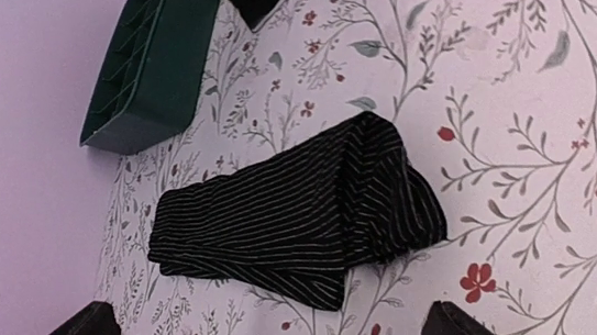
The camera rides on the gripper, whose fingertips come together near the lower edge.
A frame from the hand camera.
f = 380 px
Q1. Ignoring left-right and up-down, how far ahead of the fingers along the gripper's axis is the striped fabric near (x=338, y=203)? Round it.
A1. Approximately 0.11 m

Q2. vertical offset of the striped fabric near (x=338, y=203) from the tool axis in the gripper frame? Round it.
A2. Down 0.04 m

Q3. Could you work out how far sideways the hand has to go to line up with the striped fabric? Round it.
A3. Right 0.04 m

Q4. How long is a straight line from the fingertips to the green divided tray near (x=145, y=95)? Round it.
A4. Approximately 0.34 m

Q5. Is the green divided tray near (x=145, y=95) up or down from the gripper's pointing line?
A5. Down

